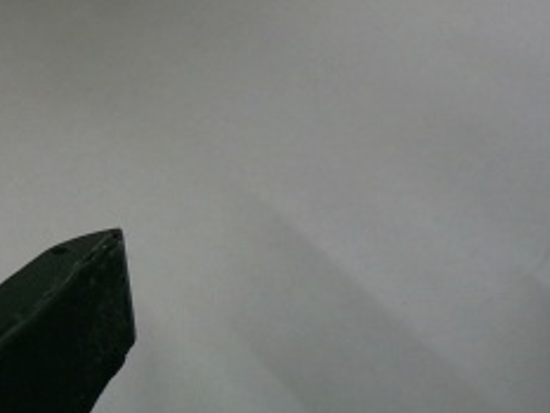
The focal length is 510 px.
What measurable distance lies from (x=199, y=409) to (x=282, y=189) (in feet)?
0.19

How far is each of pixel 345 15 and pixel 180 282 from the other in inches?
3.97

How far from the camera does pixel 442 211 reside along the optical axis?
12.8 centimetres

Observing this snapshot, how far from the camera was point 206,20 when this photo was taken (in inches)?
7.12

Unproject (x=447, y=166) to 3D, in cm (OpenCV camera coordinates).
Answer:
(4.6, -1.1, 13.3)

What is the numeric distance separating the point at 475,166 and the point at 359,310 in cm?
5.0

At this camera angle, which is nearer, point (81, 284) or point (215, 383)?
point (81, 284)

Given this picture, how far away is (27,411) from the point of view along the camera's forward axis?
68 mm

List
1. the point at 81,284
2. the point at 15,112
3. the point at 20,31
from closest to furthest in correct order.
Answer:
the point at 81,284 < the point at 15,112 < the point at 20,31

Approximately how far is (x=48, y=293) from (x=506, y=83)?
12.8cm

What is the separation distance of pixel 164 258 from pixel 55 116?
6.9 centimetres

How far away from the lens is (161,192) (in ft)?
0.49

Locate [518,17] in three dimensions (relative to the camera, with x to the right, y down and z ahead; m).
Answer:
(0.076, -0.059, 0.152)

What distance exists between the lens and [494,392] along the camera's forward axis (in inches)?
4.13

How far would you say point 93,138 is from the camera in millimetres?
166

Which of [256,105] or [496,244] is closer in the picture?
[496,244]

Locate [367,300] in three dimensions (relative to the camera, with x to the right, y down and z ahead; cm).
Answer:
(2.2, 2.3, 12.1)

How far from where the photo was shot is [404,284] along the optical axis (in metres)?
0.12

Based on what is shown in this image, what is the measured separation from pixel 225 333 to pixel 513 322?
0.07 m

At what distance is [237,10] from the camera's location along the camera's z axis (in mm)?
180

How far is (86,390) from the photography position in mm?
81

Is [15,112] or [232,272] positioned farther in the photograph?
[15,112]

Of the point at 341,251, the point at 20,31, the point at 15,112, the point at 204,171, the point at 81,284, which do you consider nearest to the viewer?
the point at 81,284
